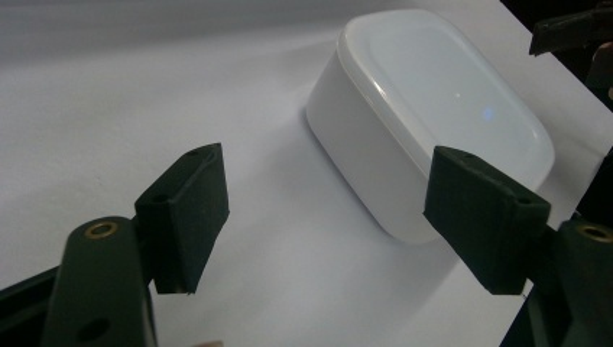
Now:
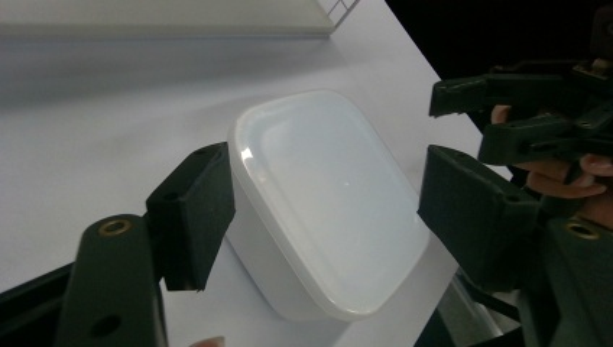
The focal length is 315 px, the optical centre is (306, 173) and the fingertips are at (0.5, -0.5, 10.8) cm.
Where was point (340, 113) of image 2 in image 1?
[438, 31]
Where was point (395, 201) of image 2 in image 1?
[509, 118]
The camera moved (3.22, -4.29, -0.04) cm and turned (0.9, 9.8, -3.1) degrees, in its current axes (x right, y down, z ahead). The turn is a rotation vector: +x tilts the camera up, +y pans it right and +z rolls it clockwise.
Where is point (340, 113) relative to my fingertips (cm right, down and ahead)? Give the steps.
Same point in image 1: (438, 31)
Lens distortion: small
Without the rotation = (438, 31) rotated by (-0.9, -9.8, 3.1) degrees = (384, 50)
Parallax in y = 50 - 113 = -63 px
Pixels from centre = 50 - 173 = -123 px
Depth = (focal length * move down - pixels from centre * move ahead) / parallax = (315 * (-4.29) - (-123) * (-0.04)) / (-63) = (-1351.35 - 4.92) / (-63) = -1356.27 / (-63) = 21.5 cm
Right of the camera = (x - centre x) * depth / focal length = (340 - 306) * 21.5 / 315 = 2.3 cm
Down from the camera = (y - centre y) * depth / focal length = (113 - 173) * 21.5 / 315 = -4.1 cm
From the fingertips = (right, down, depth) - fingertips = (2.3, -4.1, 21.5) - (0.5, -0.5, 10.8) = (1.8, -3.6, 10.7) cm
Between the fingers? no
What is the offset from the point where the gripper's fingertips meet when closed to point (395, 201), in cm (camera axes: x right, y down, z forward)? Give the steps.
Same point in image 1: (509, 118)
Lens distortion: small
Without the rotation = (509, 118) rotated by (-0.9, -9.8, 3.1) degrees = (442, 136)
Parallax in y = 136 - 201 = -65 px
Pixels from centre = 136 - 173 = -37 px
Depth = (focal length * move down - pixels from centre * move ahead) / parallax = (315 * (-4.29) - (-37) * (-0.04)) / (-65) = (-1351.35 - 1.48) / (-65) = -1352.83 / (-65) = 20.8 cm
Right of the camera = (x - centre x) * depth / focal length = (395 - 306) * 20.8 / 315 = 5.9 cm
Down from the camera = (y - centre y) * depth / focal length = (201 - 173) * 20.8 / 315 = 1.8 cm
From the fingertips = (right, down, depth) - fingertips = (5.9, 1.8, 20.8) - (0.5, -0.5, 10.8) = (5.4, 2.3, 10.0) cm
Between the fingers? no
